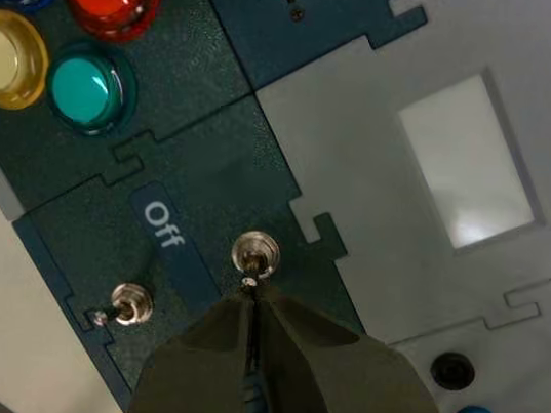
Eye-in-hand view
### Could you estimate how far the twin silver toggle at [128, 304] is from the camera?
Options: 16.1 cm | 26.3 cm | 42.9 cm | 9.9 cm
16.1 cm

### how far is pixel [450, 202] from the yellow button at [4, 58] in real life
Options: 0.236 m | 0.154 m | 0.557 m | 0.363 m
0.154 m

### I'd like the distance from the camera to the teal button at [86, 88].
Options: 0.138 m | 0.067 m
0.138 m

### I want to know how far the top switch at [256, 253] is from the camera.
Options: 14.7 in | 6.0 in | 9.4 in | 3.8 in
6.0 in

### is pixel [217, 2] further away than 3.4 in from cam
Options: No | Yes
Yes

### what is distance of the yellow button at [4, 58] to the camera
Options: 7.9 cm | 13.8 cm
13.8 cm

